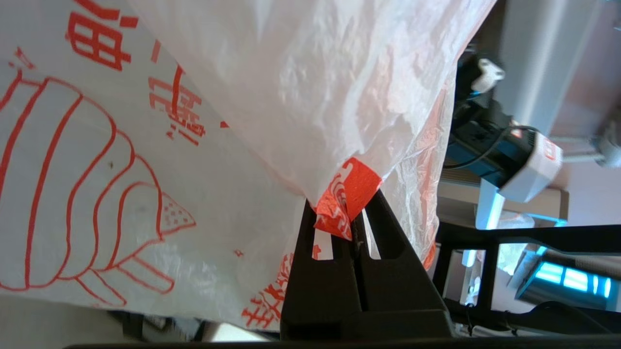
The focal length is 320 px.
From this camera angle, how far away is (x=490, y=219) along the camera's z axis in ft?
3.50

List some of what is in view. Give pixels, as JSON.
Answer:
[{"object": "new bag", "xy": [347, 201]}]
